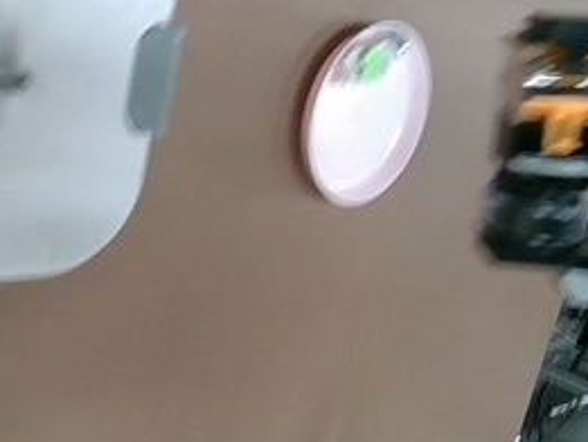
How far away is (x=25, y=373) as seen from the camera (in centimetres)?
69.2

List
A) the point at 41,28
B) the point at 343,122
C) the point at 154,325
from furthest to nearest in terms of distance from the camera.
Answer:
the point at 343,122 > the point at 154,325 > the point at 41,28

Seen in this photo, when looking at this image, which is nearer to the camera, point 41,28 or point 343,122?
point 41,28

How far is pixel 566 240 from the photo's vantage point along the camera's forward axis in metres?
0.34

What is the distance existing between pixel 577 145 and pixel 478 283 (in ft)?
3.00

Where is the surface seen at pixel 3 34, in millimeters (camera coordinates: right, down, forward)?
(-145, -93, 420)

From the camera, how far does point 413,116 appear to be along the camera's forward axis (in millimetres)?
964

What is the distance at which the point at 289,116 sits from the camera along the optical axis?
834 millimetres

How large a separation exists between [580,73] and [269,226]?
1.811 ft

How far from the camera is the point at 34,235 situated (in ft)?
1.55

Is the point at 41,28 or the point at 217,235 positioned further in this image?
the point at 217,235

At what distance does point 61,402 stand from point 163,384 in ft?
0.38

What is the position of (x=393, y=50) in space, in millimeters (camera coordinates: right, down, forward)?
(95, -169, 891)

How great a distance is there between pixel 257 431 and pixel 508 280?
0.49 m

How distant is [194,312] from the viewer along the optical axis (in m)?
0.82

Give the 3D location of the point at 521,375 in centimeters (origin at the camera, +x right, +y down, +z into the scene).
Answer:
(34.5, 23.8, 142.4)

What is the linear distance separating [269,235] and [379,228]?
0.19 metres

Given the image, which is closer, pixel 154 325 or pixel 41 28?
pixel 41 28

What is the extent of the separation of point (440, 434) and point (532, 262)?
3.240 ft

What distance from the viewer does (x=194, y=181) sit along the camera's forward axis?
0.77 metres

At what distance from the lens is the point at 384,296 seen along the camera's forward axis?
1.06 m

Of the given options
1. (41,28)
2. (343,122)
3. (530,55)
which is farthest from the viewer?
(343,122)

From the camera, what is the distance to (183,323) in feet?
2.67
